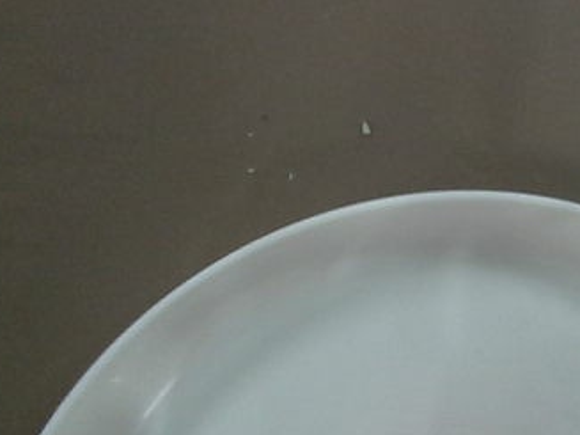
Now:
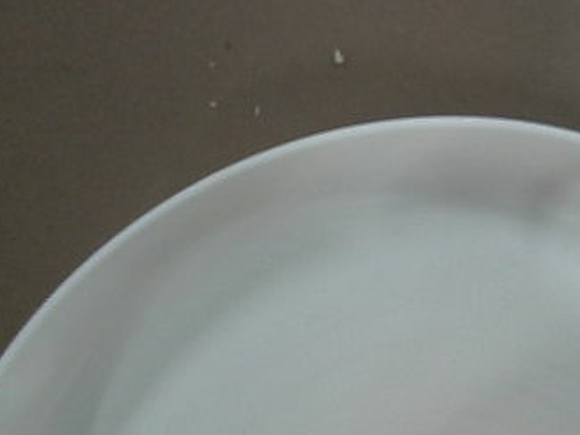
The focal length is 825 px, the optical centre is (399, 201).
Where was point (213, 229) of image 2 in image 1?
[251, 289]
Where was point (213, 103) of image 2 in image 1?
[250, 170]
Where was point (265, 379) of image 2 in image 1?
[294, 426]
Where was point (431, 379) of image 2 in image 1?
[447, 427]
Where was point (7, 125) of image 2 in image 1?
[63, 188]
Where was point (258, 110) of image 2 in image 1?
[291, 177]
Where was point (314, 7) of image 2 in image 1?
[344, 84]
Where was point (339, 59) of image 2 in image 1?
[367, 130]
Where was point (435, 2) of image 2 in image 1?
[454, 79]
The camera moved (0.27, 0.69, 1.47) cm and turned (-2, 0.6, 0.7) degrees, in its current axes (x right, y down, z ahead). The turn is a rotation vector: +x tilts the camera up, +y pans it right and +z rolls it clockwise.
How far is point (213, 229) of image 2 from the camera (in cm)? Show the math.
In image 1: (251, 289)
Lens distortion: small
Without the rotation = (251, 289) rotated by (2, -0.6, -0.7) degrees = (243, 262)
Shift in y = 262 - 229 = 33 px
Pixels from centre = 262 - 201 = 61 px
Depth = (focal length × move down - pixels from centre × move ahead) / shift = (825 × 0.69 - 61 × 1.47) / 33 = (569.25 - 89.67) / 33 = 479.58 / 33 = 14.5 cm
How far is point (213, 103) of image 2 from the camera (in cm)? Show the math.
In image 1: (250, 170)
Lens distortion: small
Without the rotation = (250, 170) rotated by (2, -0.6, -0.7) degrees = (240, 143)
Shift in y = 143 - 103 = 40 px
Pixels from centre = 143 - 201 = -58 px
Depth = (focal length × move down - pixels from centre × move ahead) / shift = (825 × 0.69 - (-58) × 1.47) / 40 = (569.25 - (-85.26)) / 40 = 654.51 / 40 = 16.4 cm
